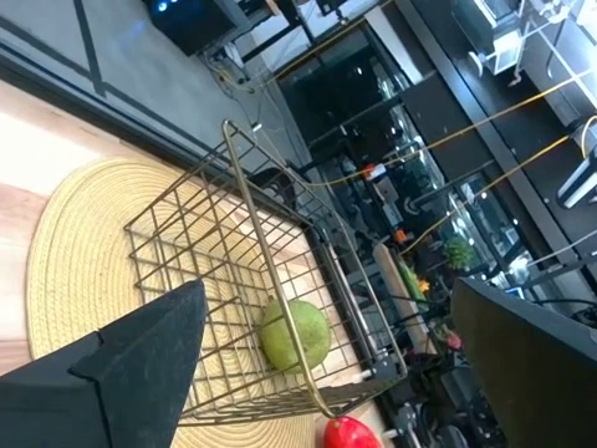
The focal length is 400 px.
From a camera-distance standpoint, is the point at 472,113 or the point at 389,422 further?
the point at 472,113

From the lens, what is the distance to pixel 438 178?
366.0 centimetres

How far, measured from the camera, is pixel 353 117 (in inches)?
151.46

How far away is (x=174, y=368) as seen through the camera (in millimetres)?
85

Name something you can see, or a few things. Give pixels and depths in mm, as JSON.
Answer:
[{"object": "basket", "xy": [251, 268], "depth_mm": 505}]

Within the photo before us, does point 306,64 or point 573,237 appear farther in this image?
point 306,64

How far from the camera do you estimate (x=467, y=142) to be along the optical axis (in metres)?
3.740

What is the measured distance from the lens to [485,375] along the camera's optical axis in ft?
0.295

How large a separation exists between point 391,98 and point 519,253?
1806 mm

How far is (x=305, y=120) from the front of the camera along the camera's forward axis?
3.925 meters

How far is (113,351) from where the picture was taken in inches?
2.61

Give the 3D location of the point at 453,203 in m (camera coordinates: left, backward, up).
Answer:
(-1.409, -3.687, 0.186)

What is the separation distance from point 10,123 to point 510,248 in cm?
388.2

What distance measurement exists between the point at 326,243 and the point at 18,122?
643mm

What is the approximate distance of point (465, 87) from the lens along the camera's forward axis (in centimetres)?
381.2

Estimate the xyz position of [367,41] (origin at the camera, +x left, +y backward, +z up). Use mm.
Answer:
(-670, -3928, 1771)

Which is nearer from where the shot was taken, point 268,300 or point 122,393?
point 122,393

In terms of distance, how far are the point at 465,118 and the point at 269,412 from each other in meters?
3.983
